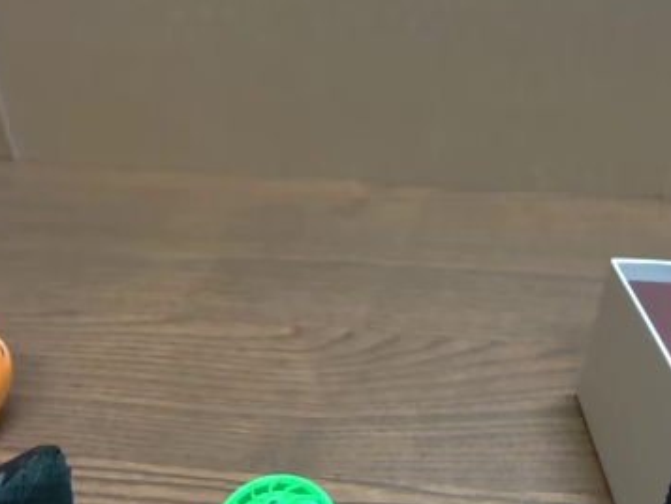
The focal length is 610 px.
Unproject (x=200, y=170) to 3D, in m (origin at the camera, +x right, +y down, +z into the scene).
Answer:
(-0.136, -0.083, 0.630)

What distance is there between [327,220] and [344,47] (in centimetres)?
15.7

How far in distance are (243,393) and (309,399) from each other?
0.038m

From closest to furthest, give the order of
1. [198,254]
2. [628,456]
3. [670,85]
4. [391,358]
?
[628,456] → [391,358] → [198,254] → [670,85]

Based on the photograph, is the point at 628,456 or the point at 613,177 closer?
the point at 628,456

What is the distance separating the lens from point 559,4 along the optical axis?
19.93 inches

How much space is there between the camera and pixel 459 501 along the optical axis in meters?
0.283

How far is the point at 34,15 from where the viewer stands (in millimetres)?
573

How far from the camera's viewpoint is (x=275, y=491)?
0.260m

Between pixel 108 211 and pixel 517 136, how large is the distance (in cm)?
38.1

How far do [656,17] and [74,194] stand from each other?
543 mm

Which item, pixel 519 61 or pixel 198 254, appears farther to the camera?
pixel 519 61

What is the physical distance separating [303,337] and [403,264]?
0.380ft

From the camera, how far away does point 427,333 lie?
0.396m

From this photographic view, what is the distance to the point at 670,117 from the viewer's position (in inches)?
21.26

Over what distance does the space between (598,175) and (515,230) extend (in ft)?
0.410

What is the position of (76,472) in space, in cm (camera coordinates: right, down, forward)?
(-12.5, 10.7, 30.1)

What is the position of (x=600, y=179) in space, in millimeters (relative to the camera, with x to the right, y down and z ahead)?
(258, -70, 579)

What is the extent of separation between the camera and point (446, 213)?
1.798 ft

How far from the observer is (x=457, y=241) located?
50.2 cm

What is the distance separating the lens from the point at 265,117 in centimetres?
59.3

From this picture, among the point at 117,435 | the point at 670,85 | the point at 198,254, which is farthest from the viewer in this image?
the point at 670,85

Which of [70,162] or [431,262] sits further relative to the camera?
[70,162]
